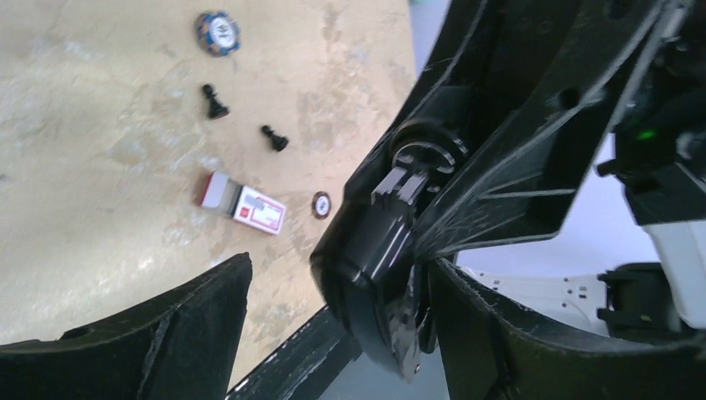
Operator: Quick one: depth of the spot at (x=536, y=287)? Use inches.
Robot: ~18.2 inches
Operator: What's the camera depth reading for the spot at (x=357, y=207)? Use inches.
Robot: ~4.8 inches
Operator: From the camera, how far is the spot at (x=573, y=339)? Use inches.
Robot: ~2.6 inches
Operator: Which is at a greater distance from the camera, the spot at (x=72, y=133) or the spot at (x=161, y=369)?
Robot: the spot at (x=72, y=133)
